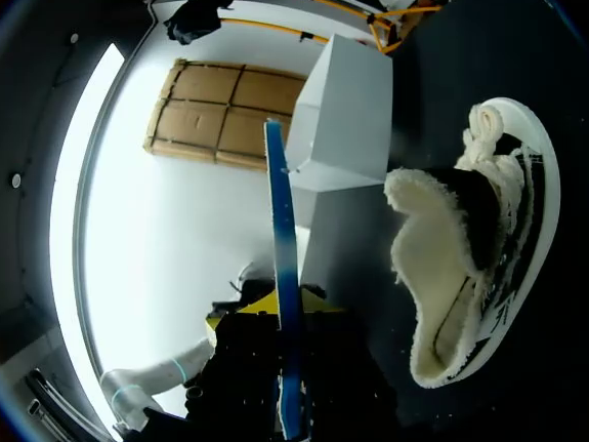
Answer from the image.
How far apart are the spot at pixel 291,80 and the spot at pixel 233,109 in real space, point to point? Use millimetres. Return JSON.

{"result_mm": 491}

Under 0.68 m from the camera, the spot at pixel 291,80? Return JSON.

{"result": false}

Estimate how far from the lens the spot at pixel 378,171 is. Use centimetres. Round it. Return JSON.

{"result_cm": 35}

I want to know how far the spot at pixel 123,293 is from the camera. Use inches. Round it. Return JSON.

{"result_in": 51}

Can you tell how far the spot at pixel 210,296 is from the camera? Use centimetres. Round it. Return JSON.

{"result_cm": 146}

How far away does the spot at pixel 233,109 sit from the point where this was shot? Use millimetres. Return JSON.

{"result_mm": 1336}

